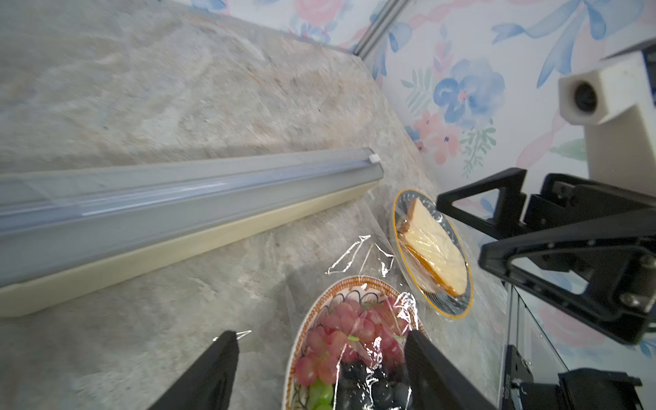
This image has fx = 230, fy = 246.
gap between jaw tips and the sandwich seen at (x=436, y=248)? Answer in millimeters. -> approx. 313 millimeters
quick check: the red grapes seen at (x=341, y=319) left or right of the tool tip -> right
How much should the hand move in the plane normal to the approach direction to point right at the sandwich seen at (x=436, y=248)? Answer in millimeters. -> right: 176 millimeters; down: 125 millimeters
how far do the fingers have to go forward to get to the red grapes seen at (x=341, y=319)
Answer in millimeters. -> approx. 82 millimeters
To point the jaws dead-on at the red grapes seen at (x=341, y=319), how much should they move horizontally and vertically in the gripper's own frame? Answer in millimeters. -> right: 16 millimeters; down: 92 millimeters
